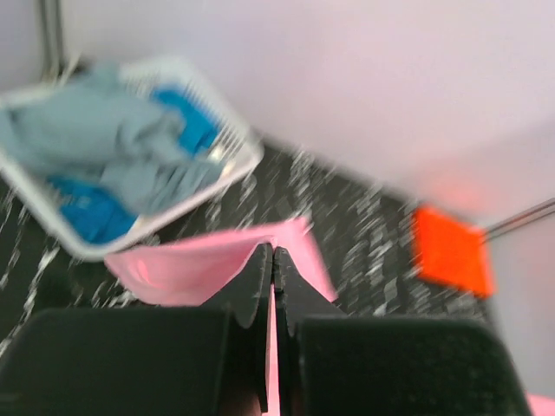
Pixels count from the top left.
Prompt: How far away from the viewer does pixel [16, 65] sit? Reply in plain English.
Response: In this image, the depth of pixel [16, 65] is roughly 54.3 cm.

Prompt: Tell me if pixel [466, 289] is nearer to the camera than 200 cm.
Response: Yes

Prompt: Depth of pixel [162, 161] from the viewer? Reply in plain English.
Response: Pixel [162, 161] appears at a camera distance of 48.5 cm.

